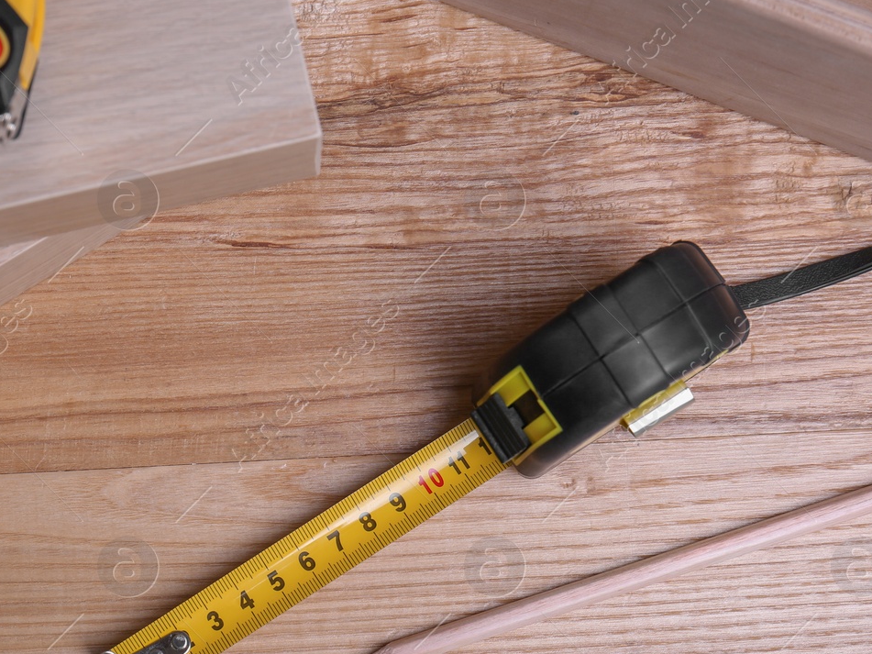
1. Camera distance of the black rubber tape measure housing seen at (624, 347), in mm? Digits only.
317
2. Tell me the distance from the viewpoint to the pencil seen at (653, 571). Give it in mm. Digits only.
351
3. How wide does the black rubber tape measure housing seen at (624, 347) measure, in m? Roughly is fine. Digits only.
0.03
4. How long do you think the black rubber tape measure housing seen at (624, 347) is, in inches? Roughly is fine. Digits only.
3
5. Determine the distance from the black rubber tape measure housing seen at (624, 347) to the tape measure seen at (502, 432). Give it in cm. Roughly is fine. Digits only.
4
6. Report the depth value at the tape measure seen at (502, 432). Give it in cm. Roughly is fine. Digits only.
34
